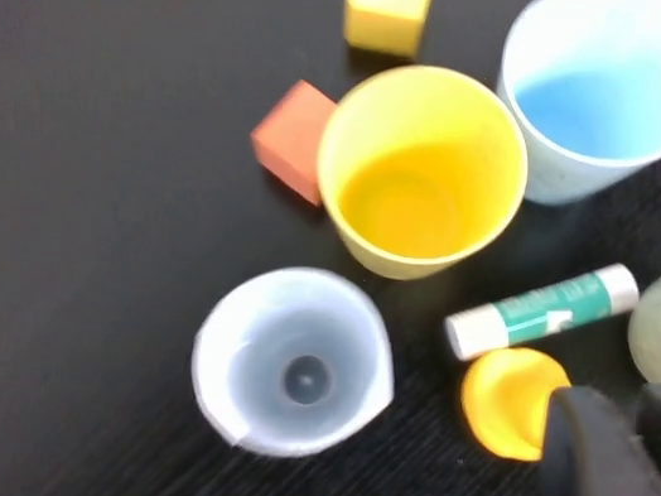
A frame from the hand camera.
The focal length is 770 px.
1. Tell me how far it is between the orange block at (293, 140) and point (506, 246). I need it in mm.
115 millimetres
2. Measure the straight-line distance from point (427, 131) to point (40, 77). I need it in mm.
207 millimetres
3. So how far away from us is the orange block at (293, 140) in this picture (mm)?
338 millimetres
4. Does point (531, 454) lie beyond 100 millimetres of the camera? Yes or no?
yes
5. Which lies at a shorter distance from the camera: point (40, 77) or point (427, 131)?
point (427, 131)
6. need distance point (538, 207) to point (531, 454)
I need it in mm.
123 millimetres
7. distance from point (337, 178) to point (57, 288) (mm)?
145 millimetres
